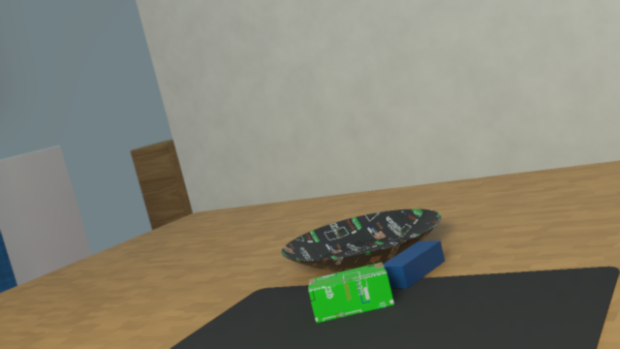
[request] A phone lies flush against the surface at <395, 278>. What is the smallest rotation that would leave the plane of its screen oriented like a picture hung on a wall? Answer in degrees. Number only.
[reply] 0
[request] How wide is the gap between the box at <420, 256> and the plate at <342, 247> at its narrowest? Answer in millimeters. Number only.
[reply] 8
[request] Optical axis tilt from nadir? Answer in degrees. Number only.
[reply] 83
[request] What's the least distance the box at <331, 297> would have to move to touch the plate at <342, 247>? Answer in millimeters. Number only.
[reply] 73
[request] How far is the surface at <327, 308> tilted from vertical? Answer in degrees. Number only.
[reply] 0
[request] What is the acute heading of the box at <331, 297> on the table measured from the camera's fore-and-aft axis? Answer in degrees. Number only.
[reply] 88
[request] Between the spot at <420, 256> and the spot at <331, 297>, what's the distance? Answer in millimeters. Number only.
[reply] 126
